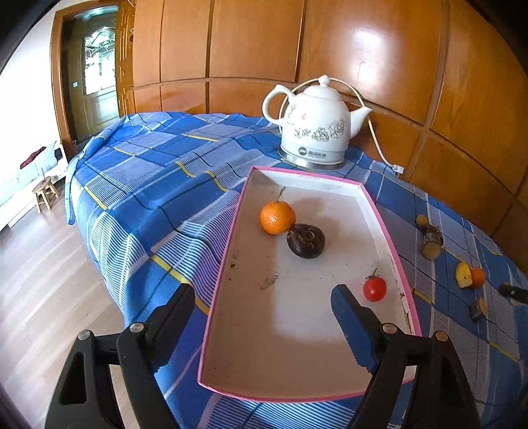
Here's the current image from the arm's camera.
When handing tools across in bottom-to-top image order, which of the small red tomato at 374,288 or the orange at 277,217 passes over last?
=> the orange
If fog creeps into the image from the top edge, which of the small red tomato at 374,288 or the orange at 277,217 is swallowed first?
=> the orange
To make the small red tomato at 374,288 bump the orange at 277,217 by a sideways shove, should the shove go rightward or leftward, as the camera sees it?
=> leftward
If y coordinates were measured upward from the bottom edge of the photo, which of the dark purple fruit at 305,244 or the white kettle at 313,128 would have the smaller y?
=> the dark purple fruit
To lose sight of the small red tomato at 374,288 as quickly as possible by panning, which way should the camera go, left or right?
=> left
